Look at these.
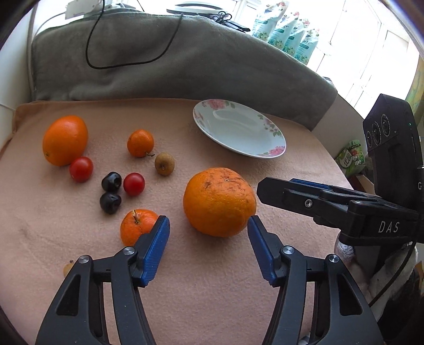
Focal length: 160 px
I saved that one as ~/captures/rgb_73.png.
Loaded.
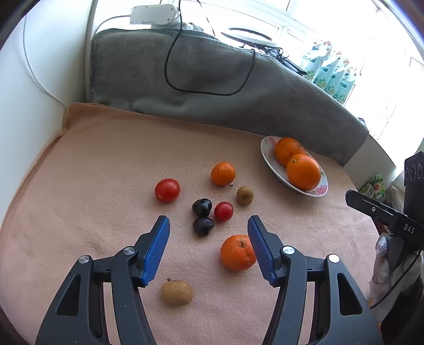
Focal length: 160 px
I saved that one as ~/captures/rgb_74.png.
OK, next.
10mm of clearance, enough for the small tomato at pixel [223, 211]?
no
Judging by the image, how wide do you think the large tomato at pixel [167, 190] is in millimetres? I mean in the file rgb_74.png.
33
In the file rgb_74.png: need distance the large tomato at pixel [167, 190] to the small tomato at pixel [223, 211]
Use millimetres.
74
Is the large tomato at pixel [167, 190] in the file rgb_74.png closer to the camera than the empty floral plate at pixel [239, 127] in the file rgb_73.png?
yes
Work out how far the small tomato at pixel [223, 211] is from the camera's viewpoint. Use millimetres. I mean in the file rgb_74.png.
198
